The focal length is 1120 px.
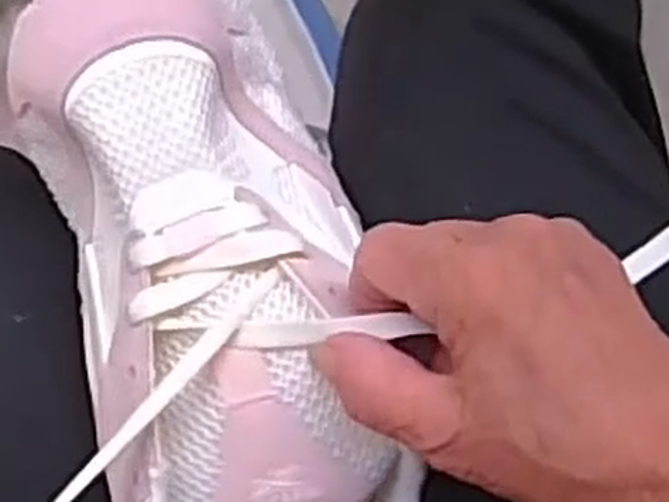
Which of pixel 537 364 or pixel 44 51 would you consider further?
pixel 44 51

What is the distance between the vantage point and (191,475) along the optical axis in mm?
350

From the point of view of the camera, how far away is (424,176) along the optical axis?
0.376 meters

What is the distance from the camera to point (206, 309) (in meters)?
0.338

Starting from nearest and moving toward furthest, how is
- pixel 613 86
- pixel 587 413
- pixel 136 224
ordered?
pixel 587 413 < pixel 136 224 < pixel 613 86

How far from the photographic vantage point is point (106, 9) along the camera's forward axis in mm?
336

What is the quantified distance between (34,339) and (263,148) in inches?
3.76

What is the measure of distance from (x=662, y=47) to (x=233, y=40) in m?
0.479

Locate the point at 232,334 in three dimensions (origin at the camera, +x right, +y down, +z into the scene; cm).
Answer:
(-3.0, 2.5, 33.6)

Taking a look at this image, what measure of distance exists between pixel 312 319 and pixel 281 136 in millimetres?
69

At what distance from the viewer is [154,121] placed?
13.24 inches

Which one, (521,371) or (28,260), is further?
(28,260)

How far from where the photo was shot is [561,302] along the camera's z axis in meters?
0.285

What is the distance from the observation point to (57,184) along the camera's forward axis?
379 mm

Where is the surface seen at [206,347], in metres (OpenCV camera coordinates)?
(-0.037, 0.028, 0.330)

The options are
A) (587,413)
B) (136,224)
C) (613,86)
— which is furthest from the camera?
(613,86)

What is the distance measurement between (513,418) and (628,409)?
1.15 inches

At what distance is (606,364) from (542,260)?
0.103 ft

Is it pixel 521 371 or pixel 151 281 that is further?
pixel 151 281

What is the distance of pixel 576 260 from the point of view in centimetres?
29.8

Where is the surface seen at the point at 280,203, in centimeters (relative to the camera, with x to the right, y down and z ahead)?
(-1.7, -1.5, 36.0)

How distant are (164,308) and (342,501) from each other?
3.16 inches

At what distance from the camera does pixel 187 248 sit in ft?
1.113
